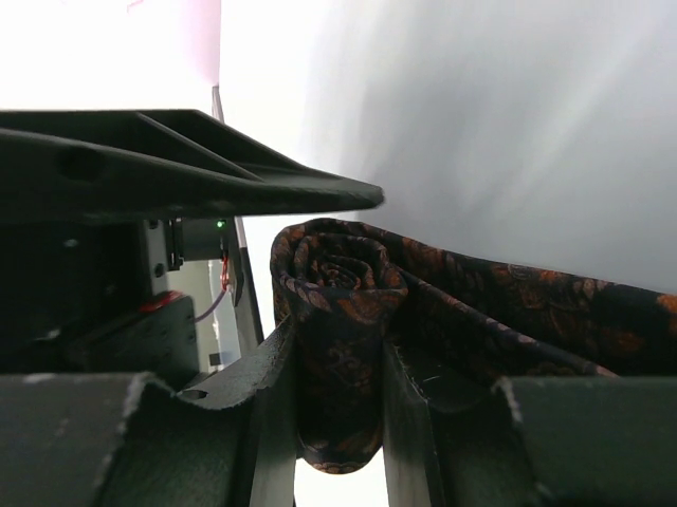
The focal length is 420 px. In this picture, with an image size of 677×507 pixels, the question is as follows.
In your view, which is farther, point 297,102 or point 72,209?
point 297,102

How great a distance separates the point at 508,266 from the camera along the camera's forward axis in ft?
0.347

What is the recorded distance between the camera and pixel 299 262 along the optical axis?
0.132m

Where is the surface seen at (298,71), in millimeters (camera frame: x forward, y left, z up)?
(256, 22, 112)

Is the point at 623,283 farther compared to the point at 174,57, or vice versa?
the point at 174,57

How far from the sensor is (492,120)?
0.370 feet

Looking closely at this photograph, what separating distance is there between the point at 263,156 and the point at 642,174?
10.8 centimetres

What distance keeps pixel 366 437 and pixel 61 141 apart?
0.111 m

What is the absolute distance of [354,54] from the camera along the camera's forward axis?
0.184 m

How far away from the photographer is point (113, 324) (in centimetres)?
15.0

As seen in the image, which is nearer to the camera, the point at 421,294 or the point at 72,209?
the point at 72,209

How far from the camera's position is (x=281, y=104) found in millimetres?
296

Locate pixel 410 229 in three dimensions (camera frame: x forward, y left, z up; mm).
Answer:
(155, -28, 9)

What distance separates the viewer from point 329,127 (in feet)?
0.719

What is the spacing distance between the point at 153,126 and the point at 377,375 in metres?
0.101

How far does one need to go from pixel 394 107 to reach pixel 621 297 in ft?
0.351

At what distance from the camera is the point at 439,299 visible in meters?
0.122

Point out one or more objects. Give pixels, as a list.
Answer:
- dark maroon tie [339,285]
